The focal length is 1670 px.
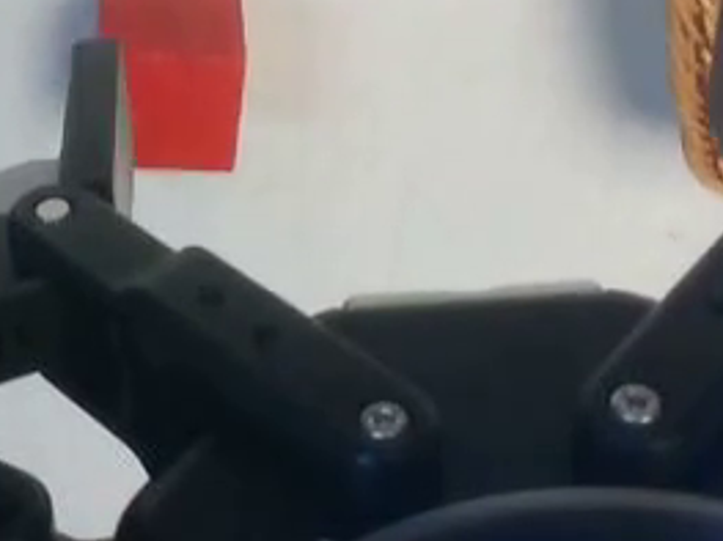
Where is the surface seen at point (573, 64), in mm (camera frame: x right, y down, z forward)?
(76, -75, 621)

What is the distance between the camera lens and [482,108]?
0.630 meters

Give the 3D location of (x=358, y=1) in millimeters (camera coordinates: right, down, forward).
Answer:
(-1, -95, 591)

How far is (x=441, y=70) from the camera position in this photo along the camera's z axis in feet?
2.018

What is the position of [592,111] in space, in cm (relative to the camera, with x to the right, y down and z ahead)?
(8.5, -5.9, 63.7)

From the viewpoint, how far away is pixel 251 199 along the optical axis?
2.130ft

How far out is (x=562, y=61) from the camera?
24.37 inches

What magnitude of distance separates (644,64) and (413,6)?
91mm

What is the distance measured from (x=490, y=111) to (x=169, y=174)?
12.3cm

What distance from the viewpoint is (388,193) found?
654mm

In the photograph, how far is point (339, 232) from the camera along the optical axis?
0.665 metres

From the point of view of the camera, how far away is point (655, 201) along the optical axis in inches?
26.45

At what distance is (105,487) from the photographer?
29.90 inches

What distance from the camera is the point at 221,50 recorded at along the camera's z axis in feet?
1.788
